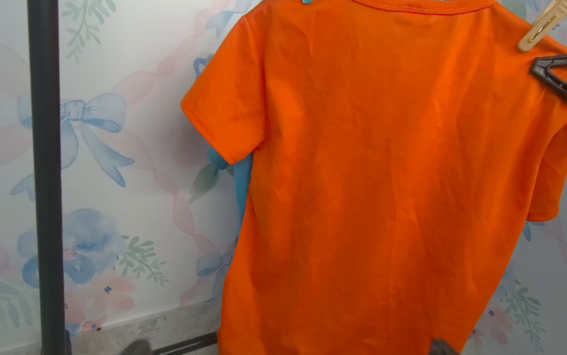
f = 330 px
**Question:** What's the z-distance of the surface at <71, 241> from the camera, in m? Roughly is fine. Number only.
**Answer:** 0.58

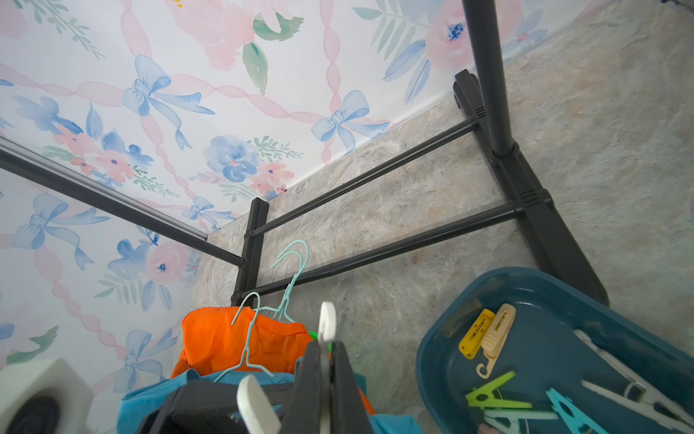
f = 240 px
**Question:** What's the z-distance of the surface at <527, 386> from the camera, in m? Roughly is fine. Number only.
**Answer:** 0.24

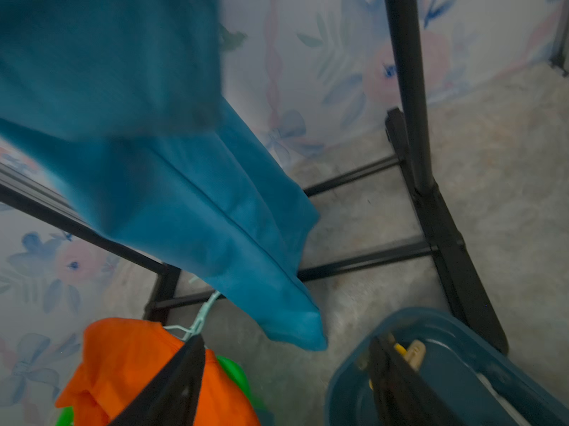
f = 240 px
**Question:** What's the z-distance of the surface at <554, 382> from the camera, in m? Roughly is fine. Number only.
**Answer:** 0.21

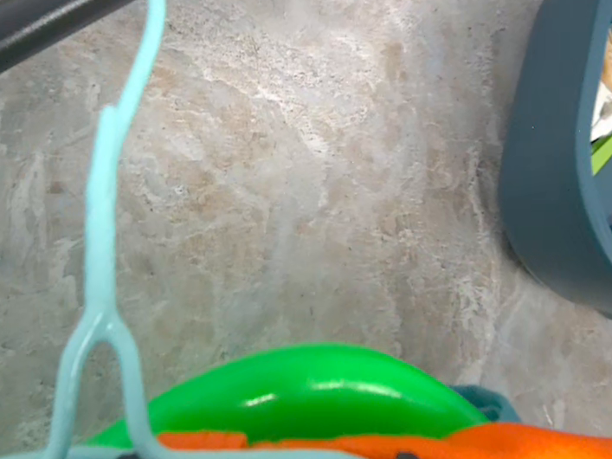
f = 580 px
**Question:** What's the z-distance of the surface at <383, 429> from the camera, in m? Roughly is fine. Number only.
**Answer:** 0.13

